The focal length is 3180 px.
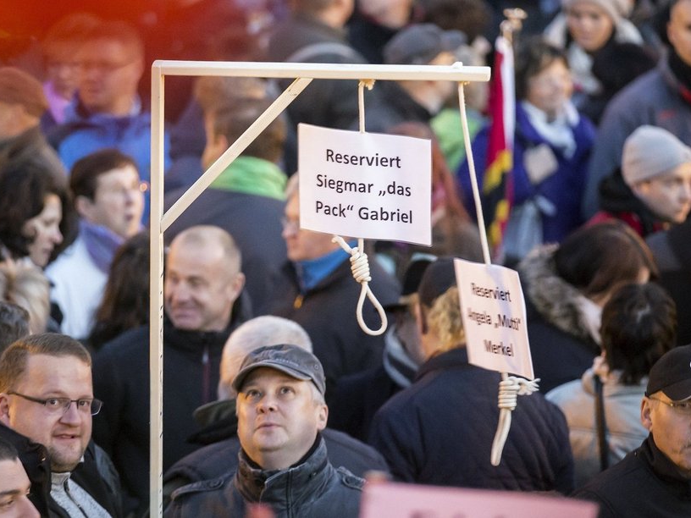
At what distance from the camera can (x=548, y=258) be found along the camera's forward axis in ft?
42.8

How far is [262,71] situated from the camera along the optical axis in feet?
28.0

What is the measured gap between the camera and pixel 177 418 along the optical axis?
1215 cm

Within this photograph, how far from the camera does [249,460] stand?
372 inches

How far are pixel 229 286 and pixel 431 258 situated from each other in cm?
85

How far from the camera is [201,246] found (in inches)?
515

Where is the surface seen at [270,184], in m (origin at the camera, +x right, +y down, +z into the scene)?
(-0.35, -0.35, 15.07)

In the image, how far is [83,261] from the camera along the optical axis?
49.4ft

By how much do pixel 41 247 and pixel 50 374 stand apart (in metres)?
4.99

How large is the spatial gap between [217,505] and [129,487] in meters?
2.51

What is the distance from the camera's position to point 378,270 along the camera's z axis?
44.5 feet

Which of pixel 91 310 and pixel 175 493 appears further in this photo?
pixel 91 310

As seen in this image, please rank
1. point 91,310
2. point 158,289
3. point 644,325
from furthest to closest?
point 91,310 > point 644,325 > point 158,289

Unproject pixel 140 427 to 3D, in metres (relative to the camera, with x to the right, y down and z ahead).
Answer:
(-0.77, 0.63, 11.99)

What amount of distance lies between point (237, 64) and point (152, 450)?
3.51 feet

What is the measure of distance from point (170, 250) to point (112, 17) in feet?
18.5

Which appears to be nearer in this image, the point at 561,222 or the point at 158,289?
the point at 158,289

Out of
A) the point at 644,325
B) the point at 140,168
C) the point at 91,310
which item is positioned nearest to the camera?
the point at 644,325

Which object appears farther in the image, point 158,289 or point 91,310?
point 91,310

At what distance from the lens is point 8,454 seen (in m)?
8.12

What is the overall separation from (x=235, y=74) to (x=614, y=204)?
6.92 meters

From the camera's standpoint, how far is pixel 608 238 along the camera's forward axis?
514 inches

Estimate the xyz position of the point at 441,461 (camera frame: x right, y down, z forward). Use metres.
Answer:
(0.32, 0.68, 10.62)
